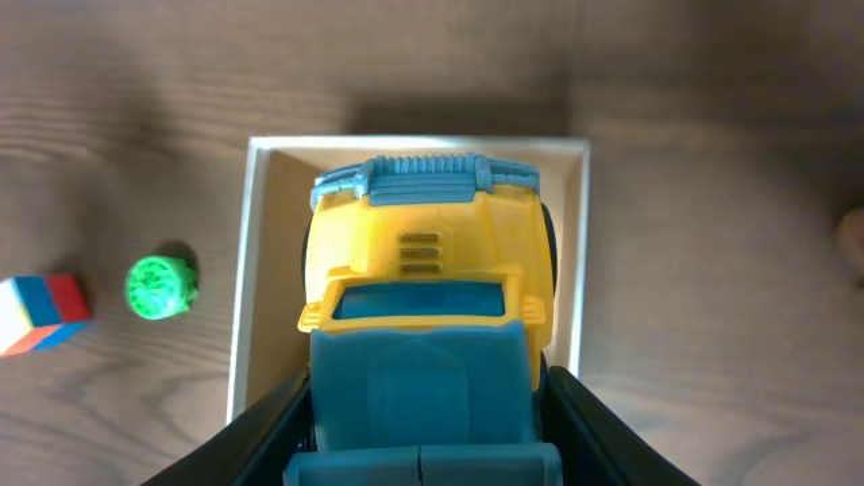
[request] How wide is the round green toy near (159, 281) where the fingers would close on it? I need it in metres. Leave out the unit.
[reply] 0.054
